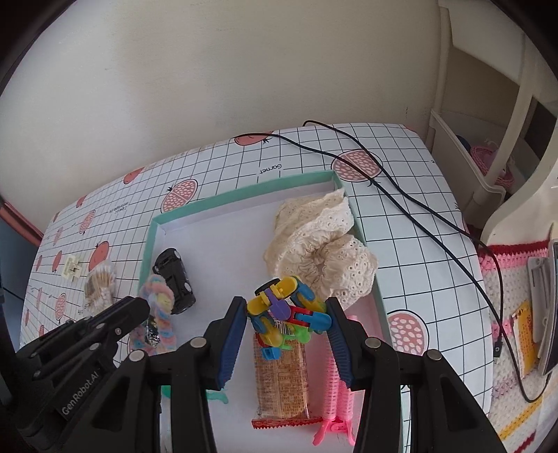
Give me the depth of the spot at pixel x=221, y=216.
approximately 24.3 centimetres
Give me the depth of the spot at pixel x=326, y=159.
approximately 26.5 centimetres
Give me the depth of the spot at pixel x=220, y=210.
approximately 24.1 centimetres
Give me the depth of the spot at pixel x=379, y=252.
approximately 19.2 centimetres
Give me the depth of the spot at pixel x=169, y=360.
approximately 6.8 centimetres
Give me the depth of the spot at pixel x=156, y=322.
approximately 16.9 centimetres
